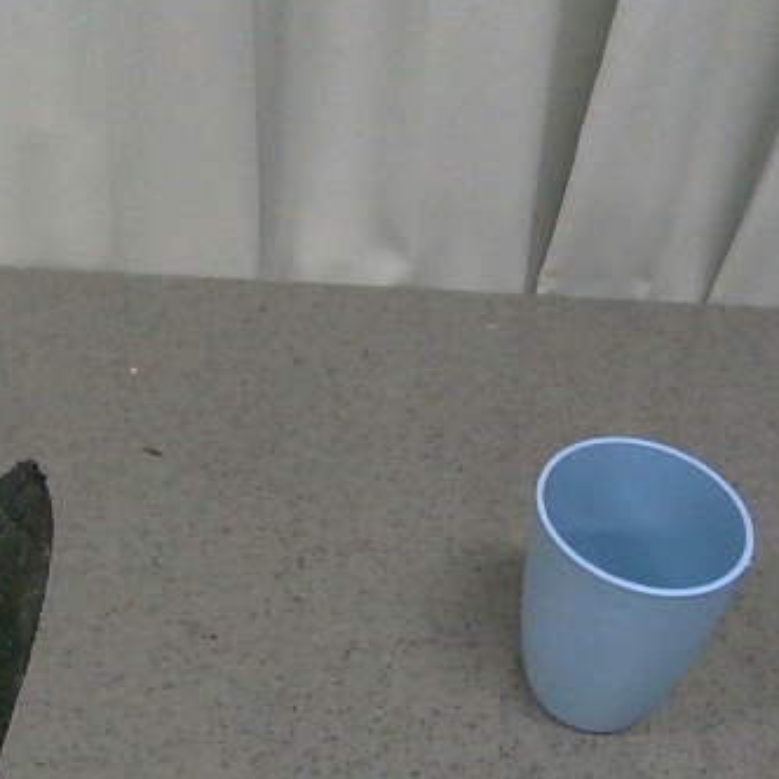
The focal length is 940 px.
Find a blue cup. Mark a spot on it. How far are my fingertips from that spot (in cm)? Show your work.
Where the fingertips would meet: at (442, 497), depth ≈ 10.2 cm
Blue cup: at (644, 540), depth ≈ 39.4 cm
Ahead = object depth - fingertip depth = 39.4 - 10.2 = 29.2 cm
Right of the fingertips ≈ 11.5 cm
Down from the fingertips ≈ 7.2 cm
Total distance = √(ahead² + right² + down²) = √(29.2² + 11.5² + 7.2²) = 32.2 cm
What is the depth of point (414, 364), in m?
0.593
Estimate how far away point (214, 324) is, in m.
0.615
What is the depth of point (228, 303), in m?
0.637
